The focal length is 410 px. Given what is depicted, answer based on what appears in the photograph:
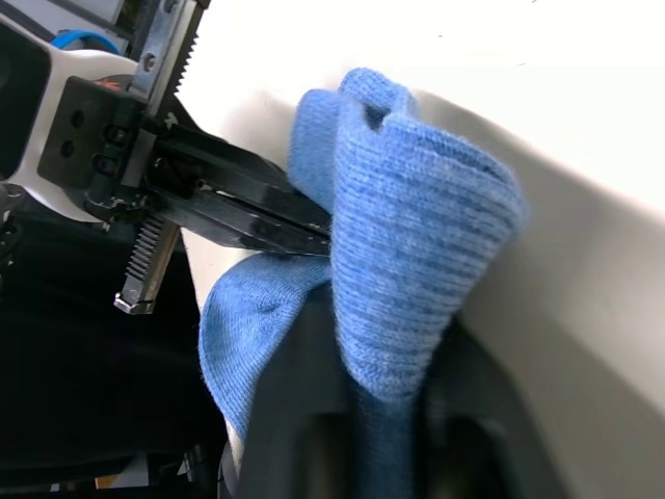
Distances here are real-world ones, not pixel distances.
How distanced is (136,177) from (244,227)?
0.130 ft

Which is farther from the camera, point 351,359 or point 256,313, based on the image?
point 256,313

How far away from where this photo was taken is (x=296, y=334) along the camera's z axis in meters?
0.070

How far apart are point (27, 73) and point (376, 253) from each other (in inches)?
5.08

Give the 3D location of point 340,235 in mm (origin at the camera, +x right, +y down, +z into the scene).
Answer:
(1, -2, 62)

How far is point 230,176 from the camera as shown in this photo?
12.7 centimetres

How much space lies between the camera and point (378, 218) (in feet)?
0.190

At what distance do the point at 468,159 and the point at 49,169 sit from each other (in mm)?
137

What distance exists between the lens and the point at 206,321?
0.117 meters

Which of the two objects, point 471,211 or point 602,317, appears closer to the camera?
point 471,211

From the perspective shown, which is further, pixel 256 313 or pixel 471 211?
pixel 256 313

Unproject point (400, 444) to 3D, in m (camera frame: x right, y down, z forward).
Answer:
(0.010, 0.029, 0.060)

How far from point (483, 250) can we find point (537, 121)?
2.07 inches

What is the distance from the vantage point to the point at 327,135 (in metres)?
0.100

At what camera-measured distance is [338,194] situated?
63 millimetres

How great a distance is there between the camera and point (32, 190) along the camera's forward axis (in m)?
0.138

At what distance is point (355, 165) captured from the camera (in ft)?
0.198

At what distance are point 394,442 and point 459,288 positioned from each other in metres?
0.025

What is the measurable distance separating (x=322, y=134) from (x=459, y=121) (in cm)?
4.0

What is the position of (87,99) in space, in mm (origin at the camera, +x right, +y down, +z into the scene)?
(-76, -47, 127)

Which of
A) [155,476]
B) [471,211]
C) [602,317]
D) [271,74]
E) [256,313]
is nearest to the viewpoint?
[471,211]

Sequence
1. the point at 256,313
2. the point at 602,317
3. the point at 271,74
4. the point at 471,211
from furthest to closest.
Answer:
1. the point at 271,74
2. the point at 256,313
3. the point at 602,317
4. the point at 471,211

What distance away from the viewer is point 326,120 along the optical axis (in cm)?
10.0
